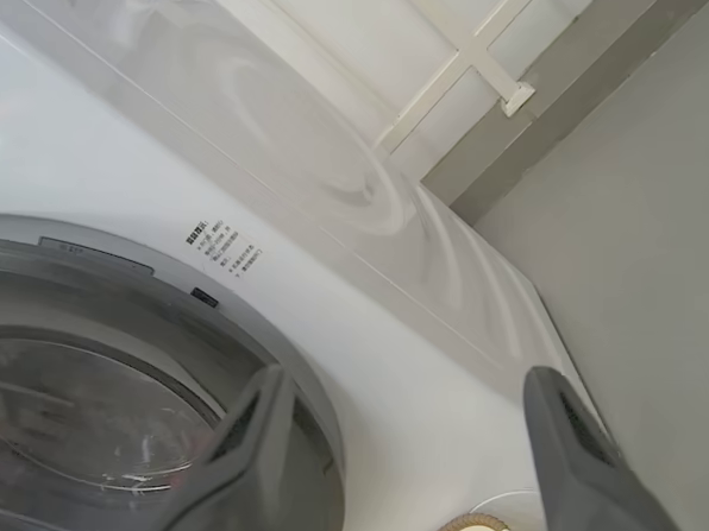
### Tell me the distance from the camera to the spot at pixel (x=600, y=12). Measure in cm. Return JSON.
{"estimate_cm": 127.5}

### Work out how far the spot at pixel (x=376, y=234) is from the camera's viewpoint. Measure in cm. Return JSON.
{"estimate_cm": 57.1}

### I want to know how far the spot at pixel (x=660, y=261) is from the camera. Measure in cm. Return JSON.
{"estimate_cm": 77.8}

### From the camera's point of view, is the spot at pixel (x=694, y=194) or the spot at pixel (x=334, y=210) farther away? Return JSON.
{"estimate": "spot at pixel (x=694, y=194)"}

